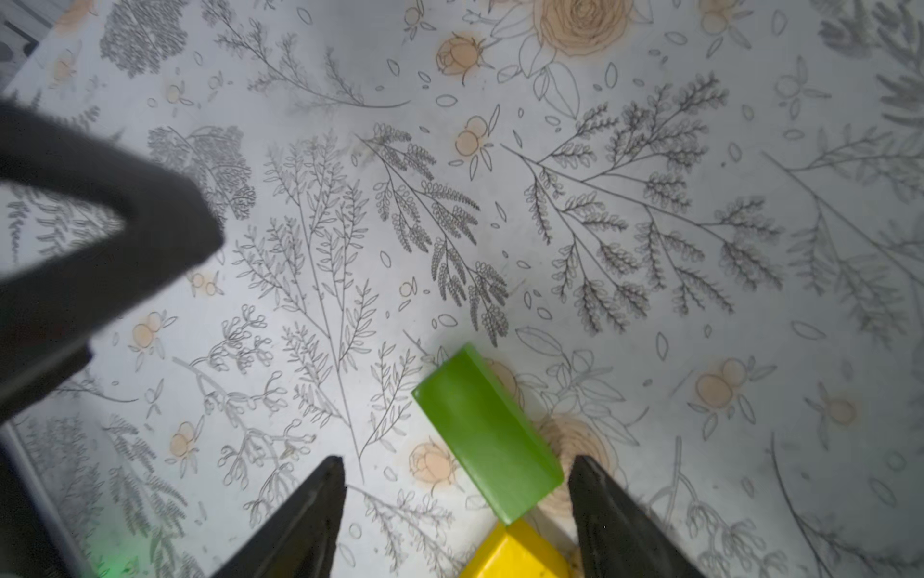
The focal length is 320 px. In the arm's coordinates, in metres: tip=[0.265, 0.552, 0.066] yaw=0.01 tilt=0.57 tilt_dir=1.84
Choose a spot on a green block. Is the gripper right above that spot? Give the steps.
Green block: pixel (511, 464)
Going straight down, the gripper lands at: (471, 438)
Offset right in the image ≈ 0.015 m
Offset up in the image ≈ -0.008 m
Image right, in the arm's axes = (cos(yaw), sin(yaw)) = (cos(0.01), sin(0.01)) = (1.000, 0.010)
Image up, in the arm's axes = (-sin(yaw), cos(yaw)) = (-0.010, 1.000)
Move = offset right · image right + offset up · image up = 0.015 · (1.000, 0.010) + (-0.008) · (-0.010, 1.000) = (0.015, -0.008) m
Target = tip + move = (0.265, 0.552) + (0.015, -0.008) = (0.280, 0.544) m
Length of the move = √(0.015² + (-0.008)²) = 0.017 m
Lined up (within 0.02 m)? 0.017 < 0.02, so yes
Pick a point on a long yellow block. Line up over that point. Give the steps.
Long yellow block: pixel (515, 552)
Going straight down, the gripper lands at: (471, 438)
Offset right in the image ≈ 0.016 m
Offset up in the image ≈ -0.040 m
Image right, in the arm's axes = (cos(yaw), sin(yaw)) = (cos(0.01), sin(0.01)) = (1.000, 0.010)
Image up, in the arm's axes = (-sin(yaw), cos(yaw)) = (-0.010, 1.000)
Move = offset right · image right + offset up · image up = 0.016 · (1.000, 0.010) + (-0.040) · (-0.010, 1.000) = (0.016, -0.040) m
Target = tip + move = (0.265, 0.552) + (0.016, -0.040) = (0.281, 0.512) m
Length of the move = √(0.016² + (-0.040)²) = 0.043 m
Already lined up (within 0.02 m)? 0.043 ≥ 0.02, so no
